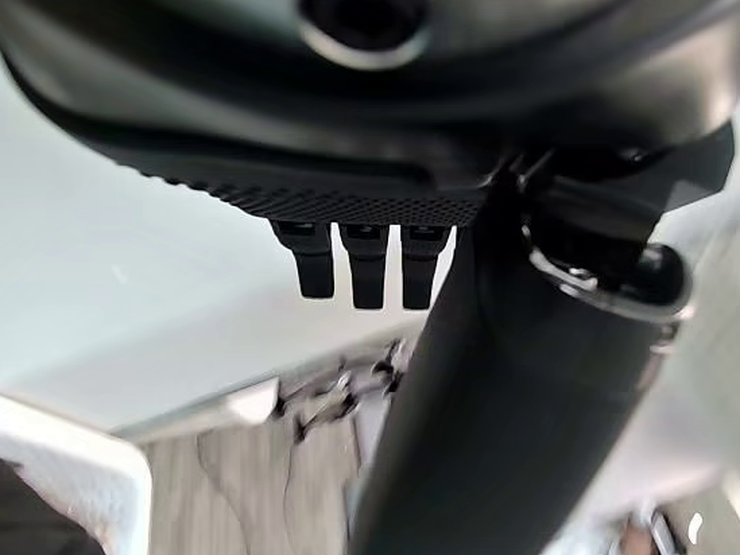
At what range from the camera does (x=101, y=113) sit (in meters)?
0.059

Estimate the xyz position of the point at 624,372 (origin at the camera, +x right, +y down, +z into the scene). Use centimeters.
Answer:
(4.2, 1.6, 6.2)

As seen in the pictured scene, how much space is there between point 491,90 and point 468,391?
0.047 m

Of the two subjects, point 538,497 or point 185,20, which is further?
point 538,497

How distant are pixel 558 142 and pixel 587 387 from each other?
0.128ft

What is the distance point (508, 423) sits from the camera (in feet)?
0.225

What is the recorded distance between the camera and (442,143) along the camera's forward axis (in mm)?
59

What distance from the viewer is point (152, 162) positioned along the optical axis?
67 millimetres

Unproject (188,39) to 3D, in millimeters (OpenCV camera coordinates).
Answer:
(-20, -27, 50)

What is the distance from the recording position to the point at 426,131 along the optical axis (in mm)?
57

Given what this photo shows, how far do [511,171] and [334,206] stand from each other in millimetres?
35

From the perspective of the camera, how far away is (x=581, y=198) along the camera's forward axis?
0.065 metres

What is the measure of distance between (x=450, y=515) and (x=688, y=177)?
0.256 ft

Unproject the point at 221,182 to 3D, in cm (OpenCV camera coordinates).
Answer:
(-2.4, -1.6, 7.2)

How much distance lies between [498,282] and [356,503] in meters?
0.077

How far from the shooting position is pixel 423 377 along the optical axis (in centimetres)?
8.0

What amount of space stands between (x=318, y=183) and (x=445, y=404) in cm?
4.6

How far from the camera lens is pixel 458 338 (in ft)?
0.233

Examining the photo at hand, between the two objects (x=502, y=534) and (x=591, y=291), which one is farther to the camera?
(x=502, y=534)

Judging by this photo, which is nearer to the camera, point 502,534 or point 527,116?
point 527,116

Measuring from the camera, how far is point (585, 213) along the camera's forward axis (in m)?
0.066
